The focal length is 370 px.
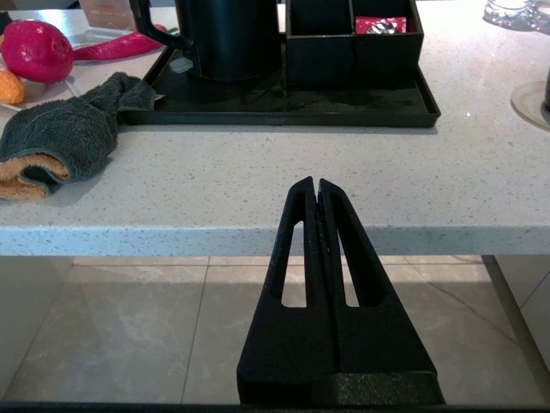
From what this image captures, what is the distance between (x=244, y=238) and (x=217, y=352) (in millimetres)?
1031

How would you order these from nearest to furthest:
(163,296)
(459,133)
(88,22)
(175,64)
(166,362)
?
(459,133), (175,64), (88,22), (166,362), (163,296)

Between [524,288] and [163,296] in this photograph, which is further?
[163,296]

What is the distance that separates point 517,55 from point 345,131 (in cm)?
33.2

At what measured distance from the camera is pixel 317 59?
468 mm

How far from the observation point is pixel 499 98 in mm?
451

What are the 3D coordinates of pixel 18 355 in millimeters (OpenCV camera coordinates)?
(-853, 497, 1250)

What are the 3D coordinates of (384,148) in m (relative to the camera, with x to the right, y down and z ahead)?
(0.117, -0.061, 0.392)

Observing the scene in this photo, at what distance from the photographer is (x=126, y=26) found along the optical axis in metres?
0.683

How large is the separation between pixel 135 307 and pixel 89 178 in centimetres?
112.2

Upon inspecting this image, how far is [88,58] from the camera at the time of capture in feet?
1.898

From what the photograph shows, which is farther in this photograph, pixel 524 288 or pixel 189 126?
pixel 524 288

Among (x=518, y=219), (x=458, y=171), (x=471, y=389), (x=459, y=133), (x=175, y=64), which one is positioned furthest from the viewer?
(x=471, y=389)

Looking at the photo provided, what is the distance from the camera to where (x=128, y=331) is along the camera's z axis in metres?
1.313

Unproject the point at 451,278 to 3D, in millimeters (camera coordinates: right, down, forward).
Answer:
(645, 263, 1339)

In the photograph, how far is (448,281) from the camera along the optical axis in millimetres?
1333

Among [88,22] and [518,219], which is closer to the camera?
[518,219]

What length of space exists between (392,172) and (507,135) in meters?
0.149

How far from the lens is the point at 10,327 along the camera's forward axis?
121.9 cm

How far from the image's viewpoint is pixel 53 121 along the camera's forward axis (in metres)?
0.353

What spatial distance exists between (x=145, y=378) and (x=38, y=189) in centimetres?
103.2

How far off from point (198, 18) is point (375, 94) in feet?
0.772

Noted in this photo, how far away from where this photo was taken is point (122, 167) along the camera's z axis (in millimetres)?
389
